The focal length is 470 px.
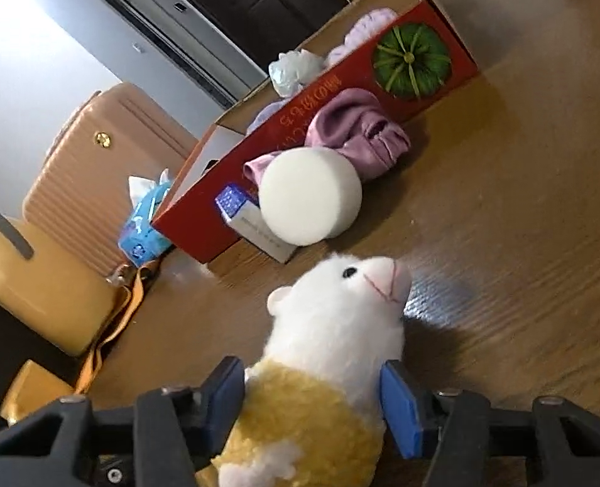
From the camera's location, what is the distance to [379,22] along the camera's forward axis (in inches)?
17.47

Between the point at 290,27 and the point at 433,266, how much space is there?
15.672ft

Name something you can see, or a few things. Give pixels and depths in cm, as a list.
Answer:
- pink cloth [355,124]: 30.5 cm
- yellow jug [22,278]: 61.0 cm
- suitcase [103,171]: 69.7 cm

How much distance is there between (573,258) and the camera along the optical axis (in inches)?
6.11

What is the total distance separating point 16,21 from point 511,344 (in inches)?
131.50

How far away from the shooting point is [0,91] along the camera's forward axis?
2701 mm

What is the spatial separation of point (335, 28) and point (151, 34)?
140.30 inches

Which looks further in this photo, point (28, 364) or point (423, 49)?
point (28, 364)

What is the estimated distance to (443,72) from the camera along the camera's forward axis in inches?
12.06

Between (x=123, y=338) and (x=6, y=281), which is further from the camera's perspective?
(x=6, y=281)

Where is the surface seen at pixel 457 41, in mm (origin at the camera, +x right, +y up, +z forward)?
(108, 141, 291)

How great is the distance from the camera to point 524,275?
0.169 m

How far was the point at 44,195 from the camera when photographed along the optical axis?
72.3 cm

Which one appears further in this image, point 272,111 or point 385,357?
point 272,111

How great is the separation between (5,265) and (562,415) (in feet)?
2.347

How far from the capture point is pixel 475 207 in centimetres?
21.9

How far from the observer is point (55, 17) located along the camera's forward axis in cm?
248.6

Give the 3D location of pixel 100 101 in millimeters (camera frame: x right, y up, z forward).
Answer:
(-309, 221, 656)
